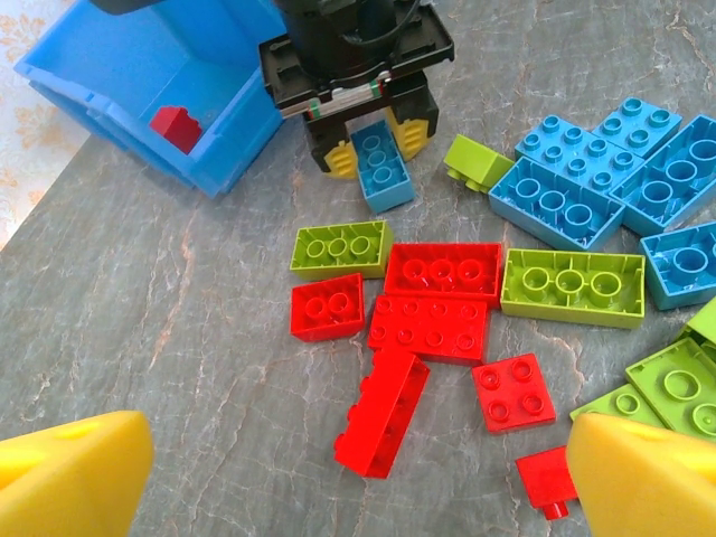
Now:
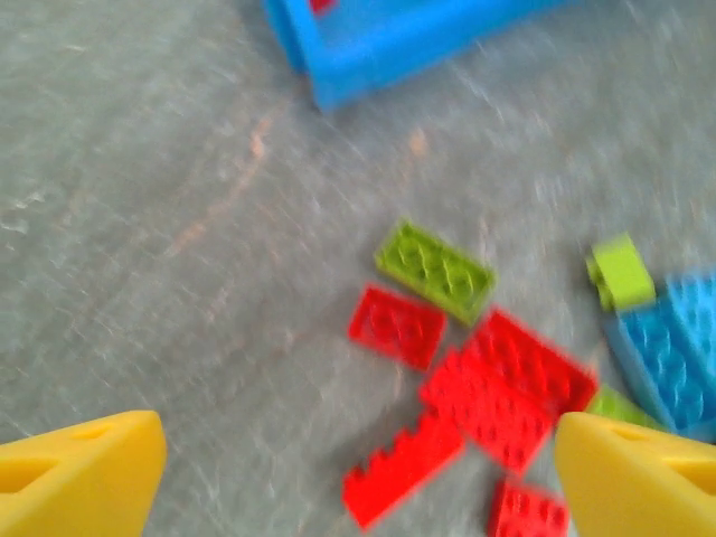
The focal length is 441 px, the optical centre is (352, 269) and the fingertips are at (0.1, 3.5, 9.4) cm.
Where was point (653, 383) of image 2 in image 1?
[549, 224]
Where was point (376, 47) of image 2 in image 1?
[221, 131]
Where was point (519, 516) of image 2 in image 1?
[495, 389]
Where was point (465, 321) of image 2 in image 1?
[378, 269]
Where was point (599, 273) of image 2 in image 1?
[458, 173]
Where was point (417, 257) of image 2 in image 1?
[323, 249]
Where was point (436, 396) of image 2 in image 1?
[379, 337]
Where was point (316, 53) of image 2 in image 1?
[177, 157]
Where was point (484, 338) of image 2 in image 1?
[396, 271]
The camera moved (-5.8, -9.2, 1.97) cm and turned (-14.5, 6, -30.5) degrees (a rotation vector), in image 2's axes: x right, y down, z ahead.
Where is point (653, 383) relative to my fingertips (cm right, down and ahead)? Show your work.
Match in image 1: (549, 224)
Lens distortion: small
Without the rotation = (549, 224) rotated by (14.5, -6, 30.5) degrees = (527, 212)
Disparity in y = 212 − 383 = -171 px
Pixels from centre = 212 − 269 = -57 px
Depth = (focal length × move down − pixels from centre × move ahead) ÷ disparity = (441 × (-9.2) − (-57) × 1.97) ÷ (-171) = (-4057.2 − (-112.29)) ÷ (-171) = -3944.91 ÷ (-171) = 23.1 cm
Right of the camera ≈ 16.0 cm
Down from the camera ≈ 6.0 cm
Offset = (right, down, depth) − fingertips = (16.0, 6.0, 23.1) − (0.1, 3.5, 9.4) = (15.9, 2.5, 13.7) cm
Between the fingers? no
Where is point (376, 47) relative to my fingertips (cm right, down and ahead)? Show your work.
Match in image 1: (221, 131)
Lens distortion: small
Without the rotation = (221, 131) rotated by (14.5, -6, 30.5) degrees = (286, -79)
Disparity in y = -79 − 47 = -126 px
Pixels from centre = -79 − 269 = -348 px
Depth = (focal length × move down − pixels from centre × move ahead) ÷ disparity = (441 × (-9.2) − (-348) × 1.97) ÷ (-126) = (-4057.2 − (-685.56)) ÷ (-126) = -3371.64 ÷ (-126) = 26.8 cm
Right of the camera = (x − centre x) × depth ÷ focal length = (376 − 352) × 26.8 ÷ 441 = 1.5 cm
Down from the camera = (y − centre y) × depth ÷ focal length = (47 − 269) × 26.8 ÷ 441 = -13.5 cm
Offset = (right, down, depth) − fingertips = (1.5, -13.5, 26.8) − (0.1, 3.5, 9.4) = (1.4, -17.0, 17.4) cm
Between the fingers? no
